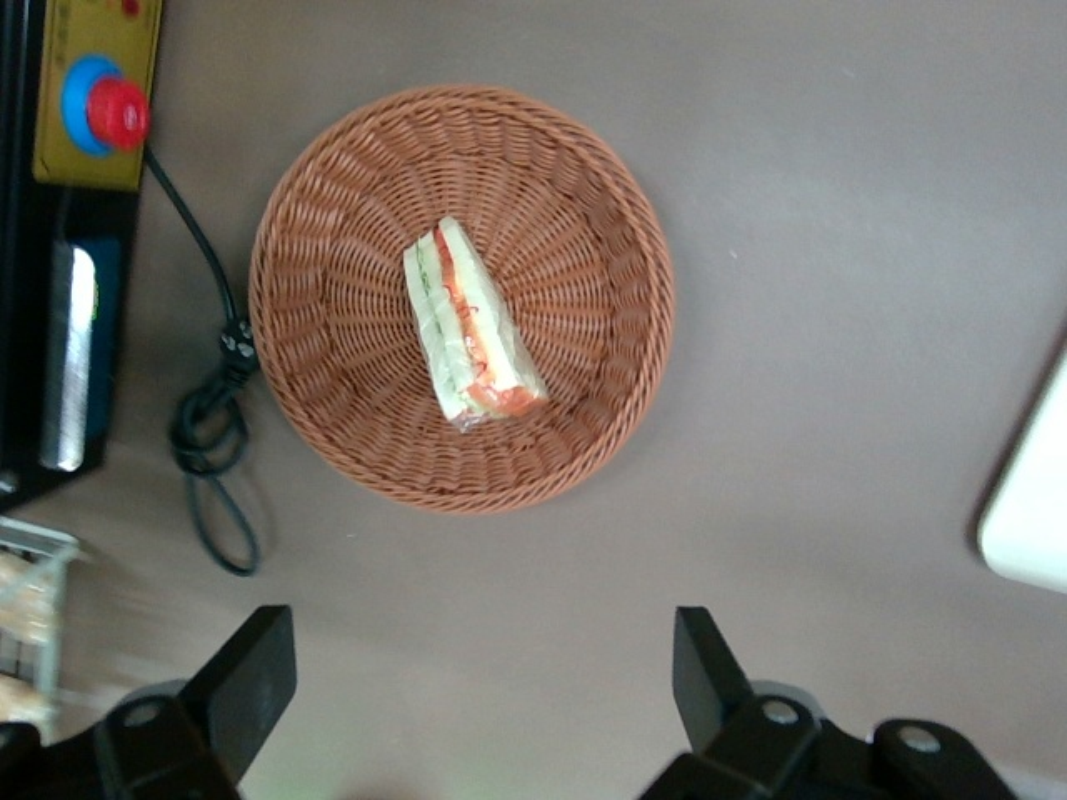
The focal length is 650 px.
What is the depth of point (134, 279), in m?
0.501
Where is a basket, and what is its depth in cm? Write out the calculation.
Position in the image: (334, 294)
Edges: (420, 91), (504, 509)
Apparent size = √((504 − 420)² + (509 − 91)²) = 426 px
True size ≈ 28.8 cm
Depth = focal length × true size ÷ apparent size = 650 × 28.8 ÷ 426 = 43.9 cm
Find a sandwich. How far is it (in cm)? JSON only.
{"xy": [469, 325], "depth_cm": 40.0}
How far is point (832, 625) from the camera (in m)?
0.557
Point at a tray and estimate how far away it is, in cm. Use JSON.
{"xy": [1037, 500], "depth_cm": 51.5}
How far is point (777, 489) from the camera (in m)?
0.526
